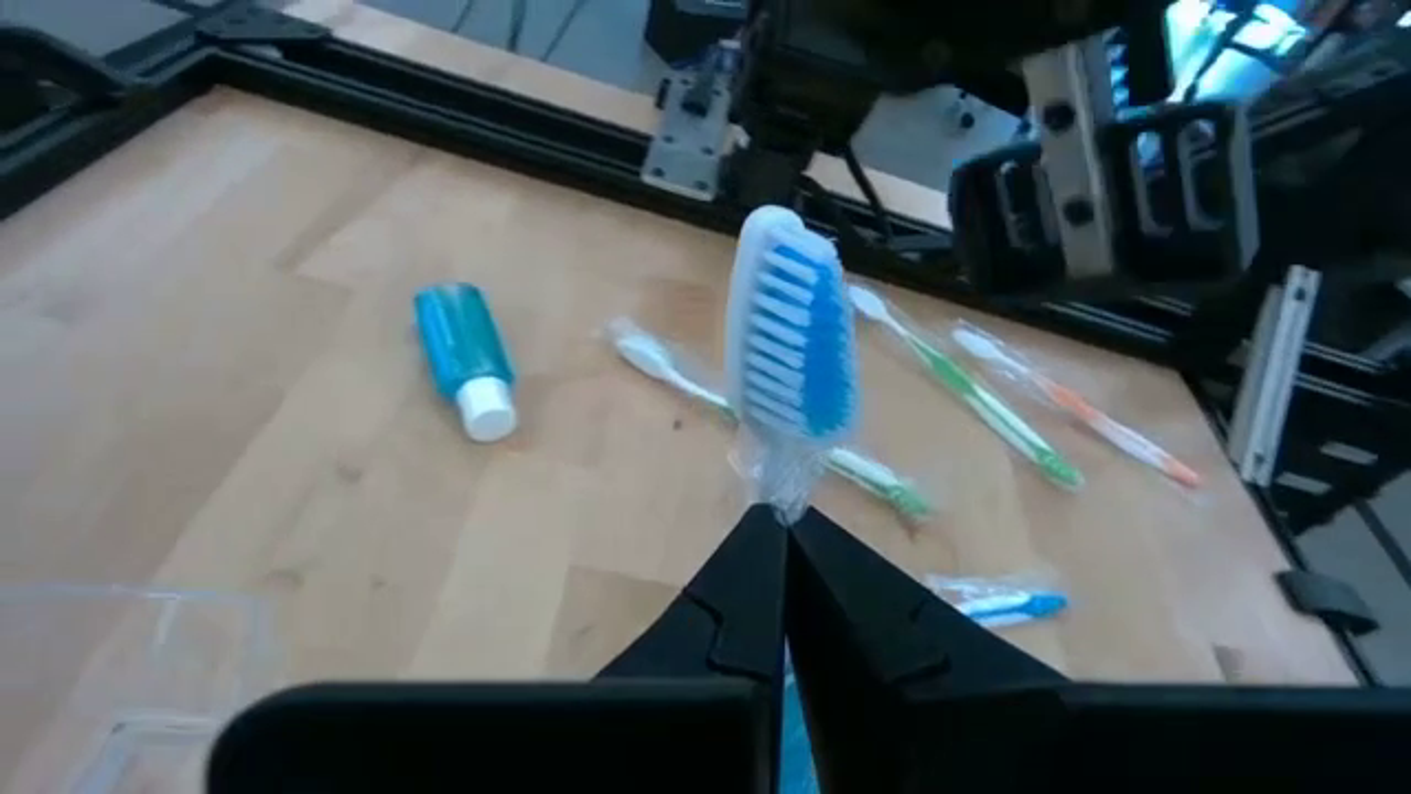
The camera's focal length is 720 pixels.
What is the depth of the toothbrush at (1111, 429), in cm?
45.2
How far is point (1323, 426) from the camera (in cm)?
56.9
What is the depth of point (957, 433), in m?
0.42
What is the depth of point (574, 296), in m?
0.41
